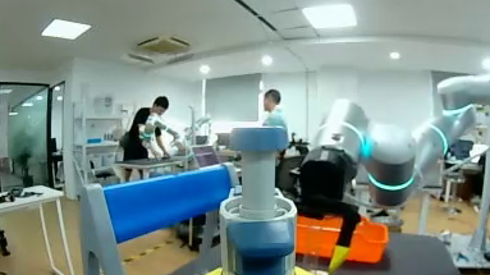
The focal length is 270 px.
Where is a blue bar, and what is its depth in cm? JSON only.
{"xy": [145, 206], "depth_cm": 32.4}
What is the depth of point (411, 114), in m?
4.73
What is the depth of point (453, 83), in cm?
60.1
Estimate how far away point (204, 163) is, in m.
2.50
